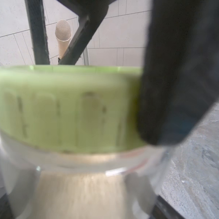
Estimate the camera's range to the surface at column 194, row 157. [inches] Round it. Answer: About 16 inches.
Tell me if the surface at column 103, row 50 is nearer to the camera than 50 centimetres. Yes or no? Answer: No.
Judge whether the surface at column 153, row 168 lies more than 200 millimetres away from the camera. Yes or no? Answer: No.
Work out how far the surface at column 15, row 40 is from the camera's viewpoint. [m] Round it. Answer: About 0.43 metres.
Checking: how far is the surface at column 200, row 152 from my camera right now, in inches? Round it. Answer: About 16 inches.
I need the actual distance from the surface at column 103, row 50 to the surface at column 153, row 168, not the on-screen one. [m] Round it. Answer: About 0.77 metres.
